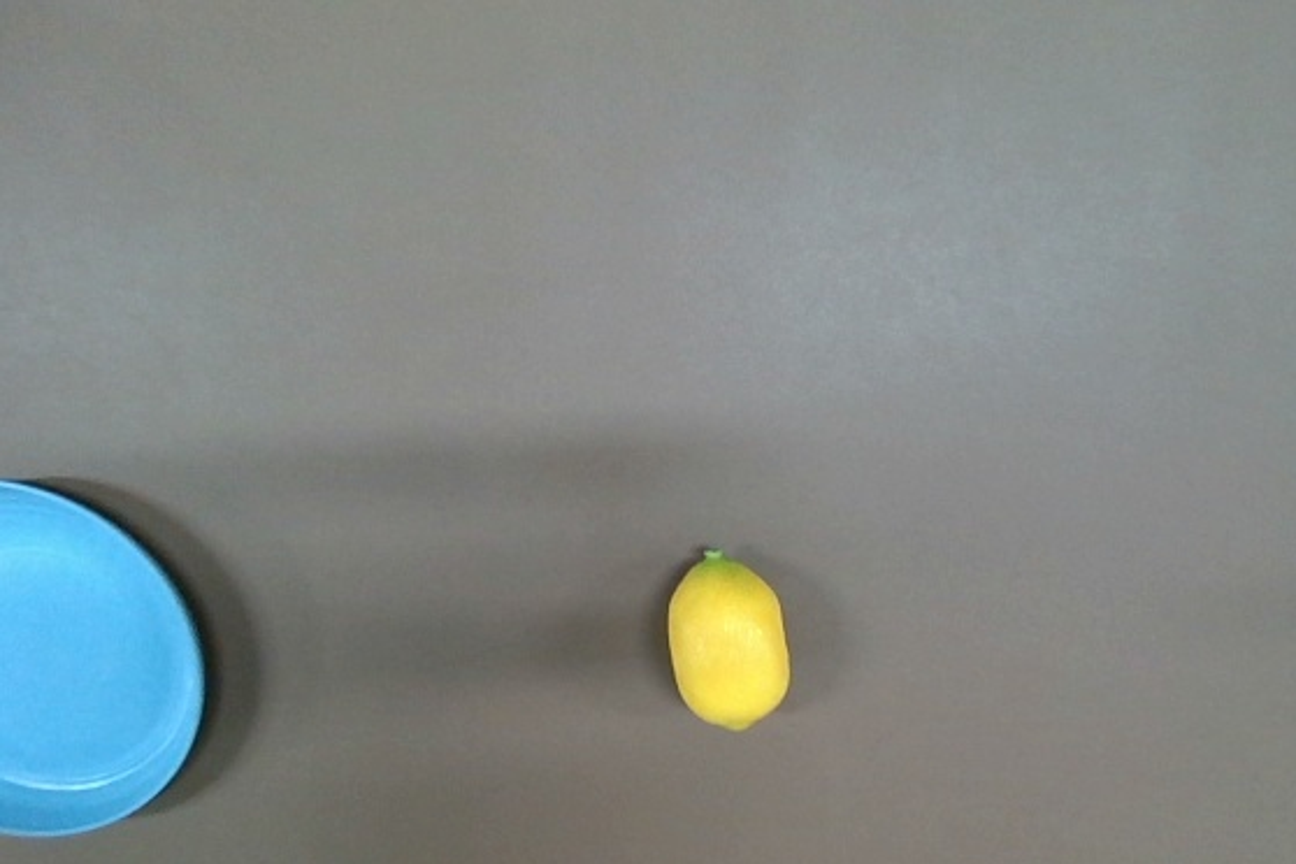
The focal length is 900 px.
Q1. Which half of the photo should I crop off to remove the blue plate at <101, 651>, left or right?
A1. left

Q2. In an upside-down mirrored copy of this picture, flipped only top to bottom, which half holds the blue plate at <101, 651>: left or right?
A2. left

